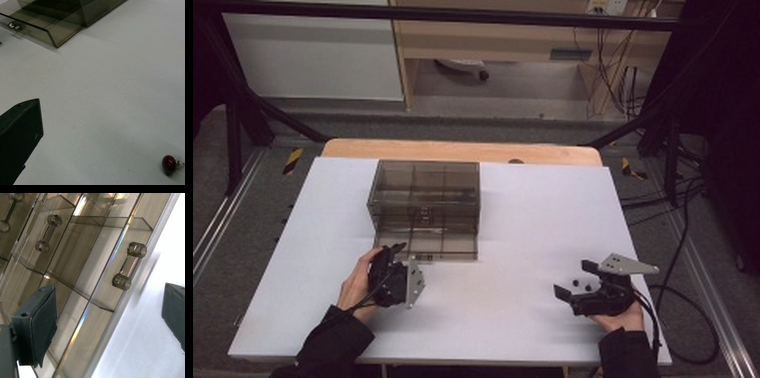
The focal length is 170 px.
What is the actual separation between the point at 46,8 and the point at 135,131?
302 mm

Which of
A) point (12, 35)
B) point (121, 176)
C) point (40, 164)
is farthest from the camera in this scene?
point (12, 35)

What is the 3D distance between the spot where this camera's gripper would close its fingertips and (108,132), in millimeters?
45

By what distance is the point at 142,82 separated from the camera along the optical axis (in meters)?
0.174

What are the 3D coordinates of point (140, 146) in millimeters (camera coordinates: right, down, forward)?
(38, 43, 130)

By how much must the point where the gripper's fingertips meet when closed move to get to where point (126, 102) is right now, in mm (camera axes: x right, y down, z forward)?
(14, 3, 51)

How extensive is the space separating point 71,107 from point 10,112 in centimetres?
10.2

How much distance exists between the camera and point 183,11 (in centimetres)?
25.1

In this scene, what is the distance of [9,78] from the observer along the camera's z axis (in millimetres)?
236

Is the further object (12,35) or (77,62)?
(12,35)

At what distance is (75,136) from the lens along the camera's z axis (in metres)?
0.151

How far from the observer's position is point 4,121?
6.8 centimetres

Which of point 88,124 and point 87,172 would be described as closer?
point 87,172

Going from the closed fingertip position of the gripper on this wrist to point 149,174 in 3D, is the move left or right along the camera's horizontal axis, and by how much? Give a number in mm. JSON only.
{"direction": "right", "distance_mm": 22}

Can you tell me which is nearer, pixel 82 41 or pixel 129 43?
pixel 129 43

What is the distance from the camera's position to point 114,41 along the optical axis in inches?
9.37

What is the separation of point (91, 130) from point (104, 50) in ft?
0.399

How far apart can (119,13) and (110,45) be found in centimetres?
9.7

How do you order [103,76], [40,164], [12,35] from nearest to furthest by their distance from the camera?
1. [40,164]
2. [103,76]
3. [12,35]

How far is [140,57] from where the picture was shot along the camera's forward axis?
20.1 centimetres

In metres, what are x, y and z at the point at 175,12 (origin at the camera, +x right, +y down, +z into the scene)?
(0.131, -0.127, 0.254)

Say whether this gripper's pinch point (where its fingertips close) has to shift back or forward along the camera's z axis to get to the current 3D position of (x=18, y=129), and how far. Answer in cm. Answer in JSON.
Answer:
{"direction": "back", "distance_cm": 4.2}

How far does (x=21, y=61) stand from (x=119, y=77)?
15.7 centimetres

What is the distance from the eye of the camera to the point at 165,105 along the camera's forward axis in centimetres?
14.8

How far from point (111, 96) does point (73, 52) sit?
0.104m

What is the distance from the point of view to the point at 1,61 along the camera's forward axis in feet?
0.895

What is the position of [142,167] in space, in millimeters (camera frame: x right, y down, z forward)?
(36, 55, 119)
